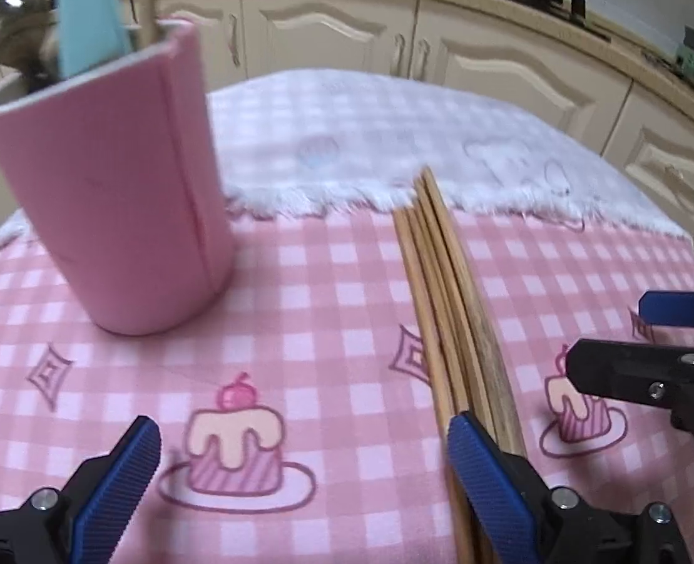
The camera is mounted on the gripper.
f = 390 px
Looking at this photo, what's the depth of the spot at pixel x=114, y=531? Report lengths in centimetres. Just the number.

6.6

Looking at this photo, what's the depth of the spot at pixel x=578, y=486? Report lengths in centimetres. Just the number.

12.0

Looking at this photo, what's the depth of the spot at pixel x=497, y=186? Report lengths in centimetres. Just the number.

23.1

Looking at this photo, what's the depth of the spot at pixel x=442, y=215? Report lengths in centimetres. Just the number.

19.7

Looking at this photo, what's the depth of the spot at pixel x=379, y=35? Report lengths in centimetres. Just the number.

64.8

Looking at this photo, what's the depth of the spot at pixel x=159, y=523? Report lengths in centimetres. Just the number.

10.0

